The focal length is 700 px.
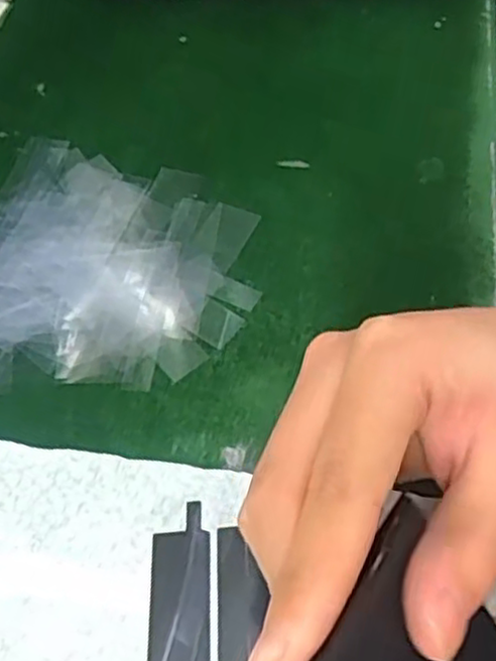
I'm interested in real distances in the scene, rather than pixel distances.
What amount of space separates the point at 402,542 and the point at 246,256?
0.609ft

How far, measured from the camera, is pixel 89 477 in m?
0.28

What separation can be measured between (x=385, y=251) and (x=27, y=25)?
0.26m

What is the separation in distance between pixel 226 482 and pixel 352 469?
0.406ft

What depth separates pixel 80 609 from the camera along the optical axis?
25.2 centimetres

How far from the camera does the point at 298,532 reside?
15.2cm

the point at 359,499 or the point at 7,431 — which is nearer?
the point at 359,499

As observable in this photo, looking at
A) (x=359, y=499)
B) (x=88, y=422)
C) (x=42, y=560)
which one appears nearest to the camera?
(x=359, y=499)

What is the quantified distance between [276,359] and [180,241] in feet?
0.25

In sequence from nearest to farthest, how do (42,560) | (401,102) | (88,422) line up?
(42,560)
(88,422)
(401,102)

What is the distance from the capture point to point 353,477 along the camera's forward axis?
15.2 cm

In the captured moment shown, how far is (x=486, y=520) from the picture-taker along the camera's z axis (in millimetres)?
156

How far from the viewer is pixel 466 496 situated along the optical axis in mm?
160

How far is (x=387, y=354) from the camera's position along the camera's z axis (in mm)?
166

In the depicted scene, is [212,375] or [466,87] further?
[466,87]

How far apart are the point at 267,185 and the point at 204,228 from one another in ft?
0.13

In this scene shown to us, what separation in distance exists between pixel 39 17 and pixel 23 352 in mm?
227

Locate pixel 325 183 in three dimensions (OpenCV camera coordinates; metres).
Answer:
(0.039, -0.074, 0.347)

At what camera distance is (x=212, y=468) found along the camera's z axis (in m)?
0.27

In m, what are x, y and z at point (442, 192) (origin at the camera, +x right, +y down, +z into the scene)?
(0.097, -0.068, 0.338)

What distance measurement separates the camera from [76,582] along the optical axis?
256mm

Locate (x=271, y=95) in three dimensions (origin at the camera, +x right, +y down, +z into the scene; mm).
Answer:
(13, -128, 375)

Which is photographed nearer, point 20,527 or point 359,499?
point 359,499
